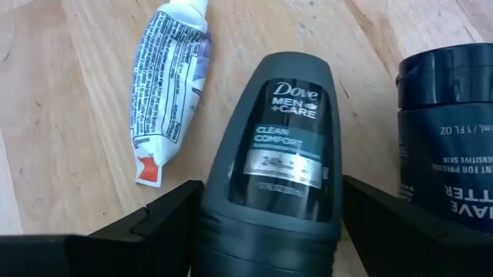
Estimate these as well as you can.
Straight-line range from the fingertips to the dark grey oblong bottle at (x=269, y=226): 3.7 cm.
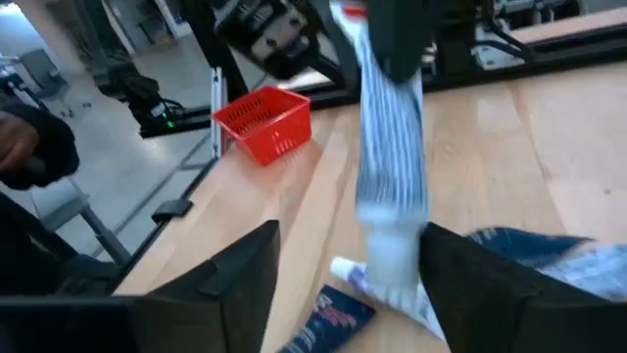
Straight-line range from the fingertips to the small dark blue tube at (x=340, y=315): 13.4 cm.
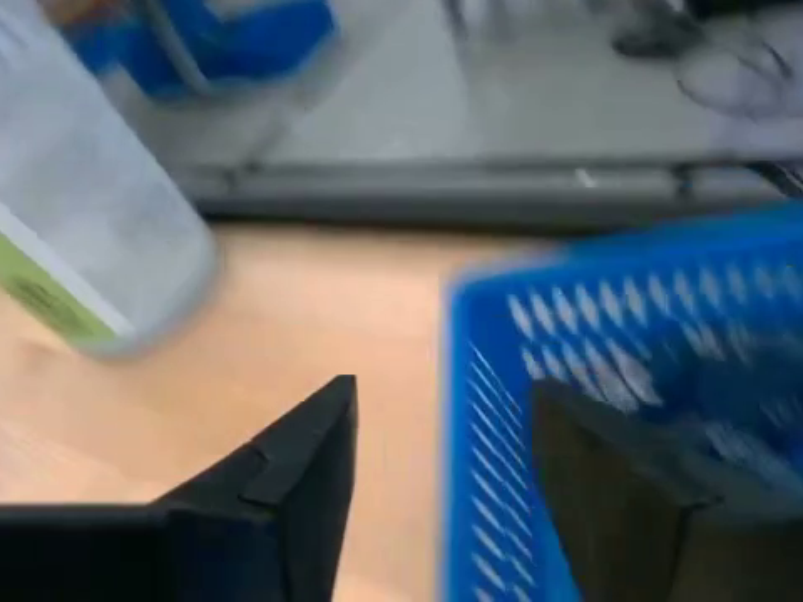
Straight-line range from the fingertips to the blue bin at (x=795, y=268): 12.9 cm.
